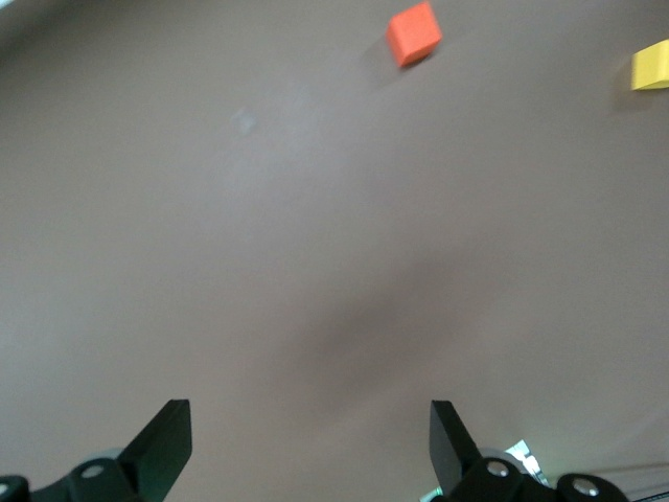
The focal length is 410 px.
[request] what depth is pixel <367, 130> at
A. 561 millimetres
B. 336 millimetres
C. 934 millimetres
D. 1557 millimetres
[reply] A
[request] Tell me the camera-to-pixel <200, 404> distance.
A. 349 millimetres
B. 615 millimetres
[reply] B
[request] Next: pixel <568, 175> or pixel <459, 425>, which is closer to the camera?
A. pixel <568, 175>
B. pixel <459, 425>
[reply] B
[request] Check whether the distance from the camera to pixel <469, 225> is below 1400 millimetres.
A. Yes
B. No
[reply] A
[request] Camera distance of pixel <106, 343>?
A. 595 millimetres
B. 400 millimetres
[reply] A
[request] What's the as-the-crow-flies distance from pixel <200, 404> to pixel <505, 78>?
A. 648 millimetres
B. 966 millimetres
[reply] A
